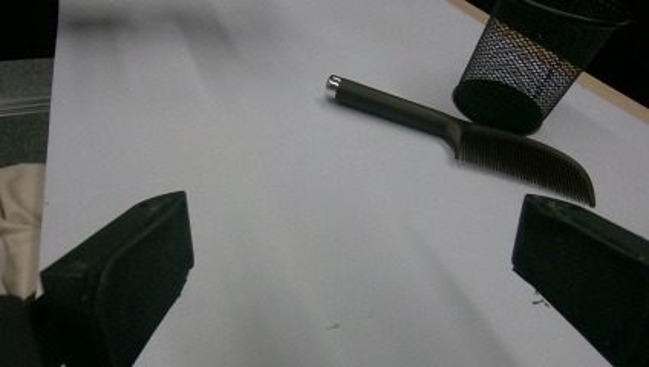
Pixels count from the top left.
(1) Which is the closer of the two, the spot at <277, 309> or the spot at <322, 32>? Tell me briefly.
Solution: It looks like the spot at <277, 309> is nearer.
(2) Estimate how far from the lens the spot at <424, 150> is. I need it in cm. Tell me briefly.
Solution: 25.7 centimeters from the camera.
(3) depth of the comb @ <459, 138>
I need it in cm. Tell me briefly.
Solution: That's 25.6 centimeters.
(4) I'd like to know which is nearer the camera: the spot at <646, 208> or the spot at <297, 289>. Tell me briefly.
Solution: It looks like the spot at <297, 289> is nearer.
